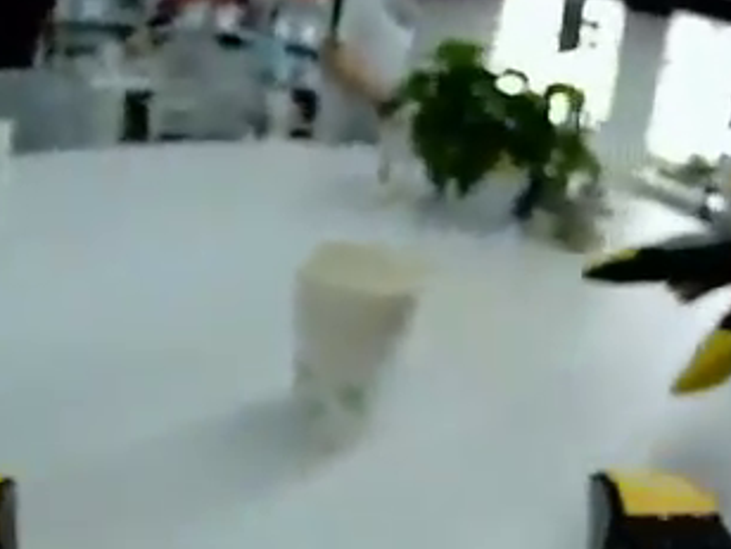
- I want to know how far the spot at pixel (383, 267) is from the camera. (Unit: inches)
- 11.6 in or so.
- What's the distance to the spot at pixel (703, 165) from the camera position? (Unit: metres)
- Estimated at 3.538 m.
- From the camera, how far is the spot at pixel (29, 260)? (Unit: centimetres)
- Roughly 44.1 cm from the viewpoint.
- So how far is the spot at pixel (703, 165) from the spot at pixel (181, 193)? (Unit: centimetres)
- Best guess: 432.0 cm.
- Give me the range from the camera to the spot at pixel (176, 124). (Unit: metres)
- 2.563 m or so.
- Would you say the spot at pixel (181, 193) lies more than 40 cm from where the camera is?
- yep
